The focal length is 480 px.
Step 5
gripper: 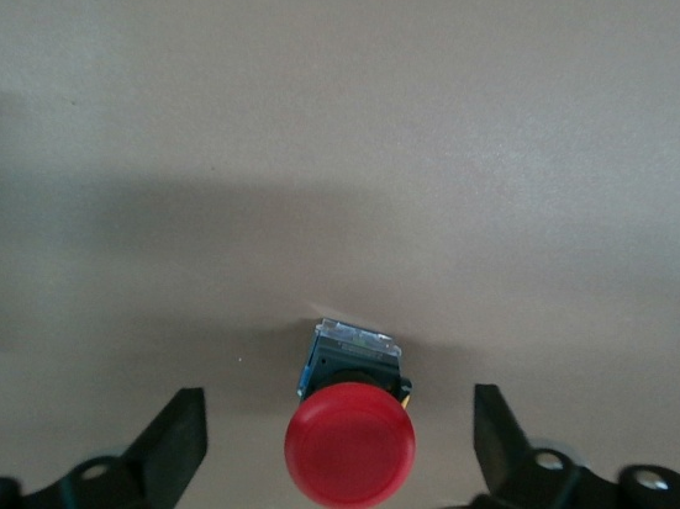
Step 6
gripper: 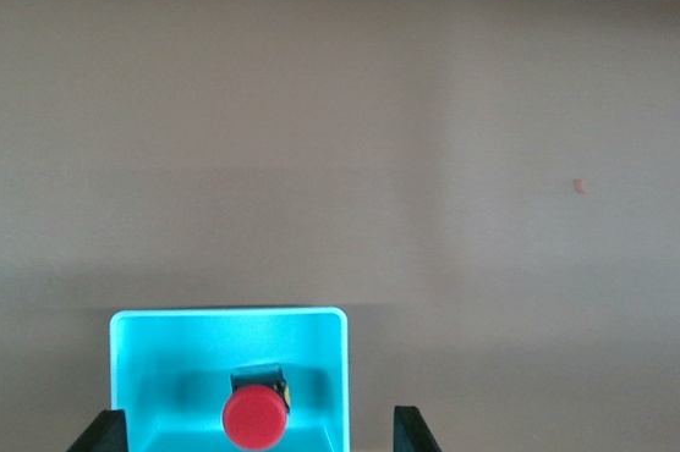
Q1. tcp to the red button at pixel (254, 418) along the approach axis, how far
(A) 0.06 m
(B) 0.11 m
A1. (B)

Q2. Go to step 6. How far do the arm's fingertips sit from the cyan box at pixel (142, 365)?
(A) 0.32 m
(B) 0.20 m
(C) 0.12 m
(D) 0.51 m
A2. (B)

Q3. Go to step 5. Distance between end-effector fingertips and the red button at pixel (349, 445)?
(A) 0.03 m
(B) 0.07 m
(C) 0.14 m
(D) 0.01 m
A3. (A)

